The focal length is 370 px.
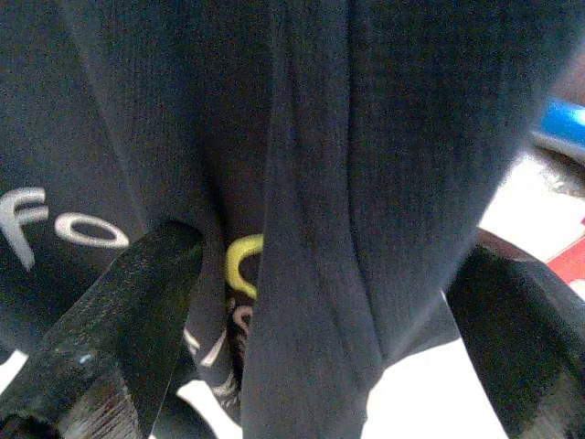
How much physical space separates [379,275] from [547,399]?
0.03 meters

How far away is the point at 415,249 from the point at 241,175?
0.04 meters

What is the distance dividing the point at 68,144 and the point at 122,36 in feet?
0.15

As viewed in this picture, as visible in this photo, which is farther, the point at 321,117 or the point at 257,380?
the point at 257,380

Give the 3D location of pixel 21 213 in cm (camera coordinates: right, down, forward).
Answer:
(-9.6, -0.2, 12.7)

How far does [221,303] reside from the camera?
0.379 ft

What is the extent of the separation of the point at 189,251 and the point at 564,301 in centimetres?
7.3

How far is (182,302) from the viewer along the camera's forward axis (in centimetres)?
8.2

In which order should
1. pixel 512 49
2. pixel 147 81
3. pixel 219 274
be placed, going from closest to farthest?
pixel 512 49 < pixel 147 81 < pixel 219 274

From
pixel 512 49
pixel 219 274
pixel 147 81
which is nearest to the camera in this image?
pixel 512 49

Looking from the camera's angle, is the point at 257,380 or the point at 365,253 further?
the point at 257,380

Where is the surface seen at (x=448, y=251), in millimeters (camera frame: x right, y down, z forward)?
(29, 6, 71)

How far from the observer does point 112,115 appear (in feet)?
0.26

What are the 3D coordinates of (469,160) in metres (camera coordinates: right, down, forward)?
(0.028, -0.009, 0.060)

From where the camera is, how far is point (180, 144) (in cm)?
8.2

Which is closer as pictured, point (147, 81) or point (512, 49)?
point (512, 49)

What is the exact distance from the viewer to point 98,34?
6.9cm

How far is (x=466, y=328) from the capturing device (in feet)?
0.27

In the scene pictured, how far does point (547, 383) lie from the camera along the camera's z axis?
62mm

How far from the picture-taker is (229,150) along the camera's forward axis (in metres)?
0.08

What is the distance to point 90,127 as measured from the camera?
0.315 feet

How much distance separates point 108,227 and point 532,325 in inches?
4.86

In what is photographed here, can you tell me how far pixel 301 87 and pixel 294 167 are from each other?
0.01 meters
